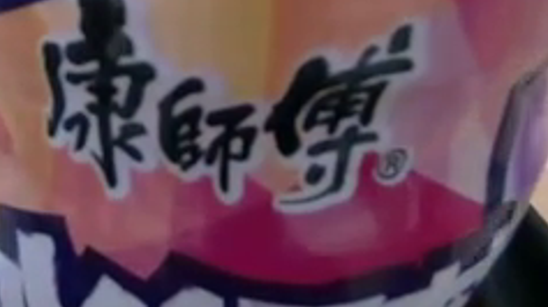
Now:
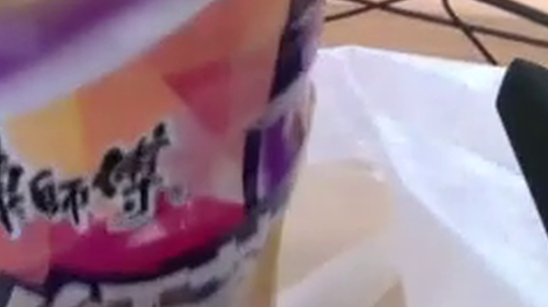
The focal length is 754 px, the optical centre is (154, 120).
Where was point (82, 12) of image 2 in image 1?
moved
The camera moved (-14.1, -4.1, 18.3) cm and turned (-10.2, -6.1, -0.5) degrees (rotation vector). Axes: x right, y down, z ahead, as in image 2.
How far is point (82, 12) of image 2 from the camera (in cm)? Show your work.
Same point in image 1: it moved, so can't triangulate
Depth ≈ 6.6 cm
